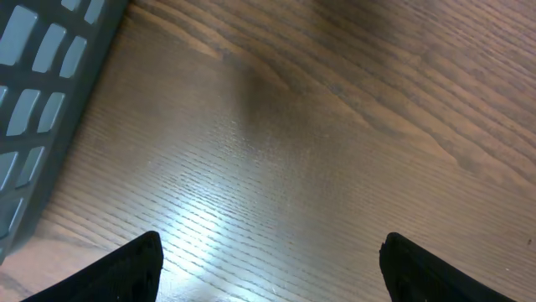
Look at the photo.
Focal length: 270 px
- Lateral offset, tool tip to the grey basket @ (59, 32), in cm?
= 11.0 left
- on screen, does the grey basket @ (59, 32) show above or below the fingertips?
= above
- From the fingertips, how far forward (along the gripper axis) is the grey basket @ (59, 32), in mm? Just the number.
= 83
